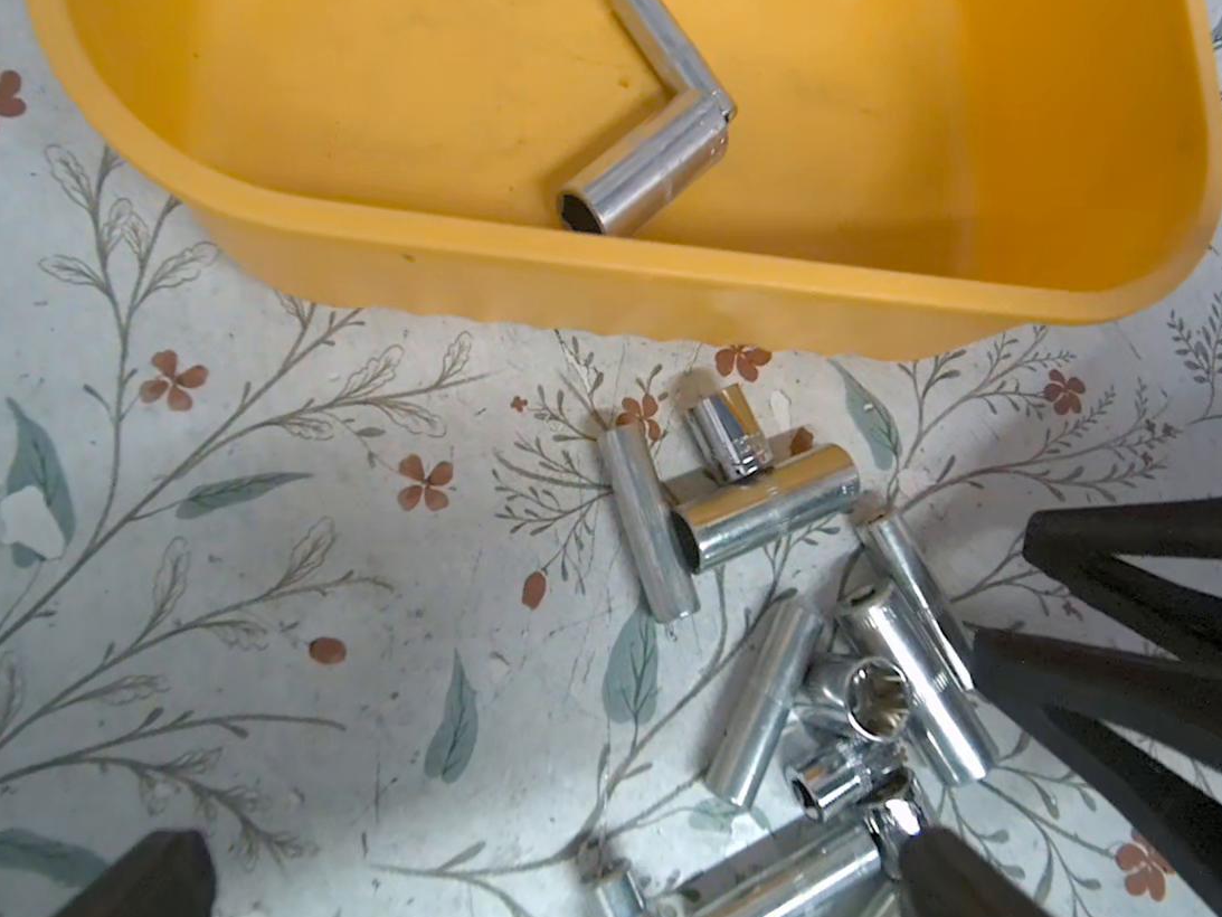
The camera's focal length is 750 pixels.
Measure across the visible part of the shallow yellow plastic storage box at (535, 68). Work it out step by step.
Physical size ~ 23.9 cm
Edge pixels: (55, 68), (1212, 68)
Apparent size = 1212 - 55 = 1157 px
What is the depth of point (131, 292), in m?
0.178
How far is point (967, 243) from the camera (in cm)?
22.7
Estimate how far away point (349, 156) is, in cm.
19.2
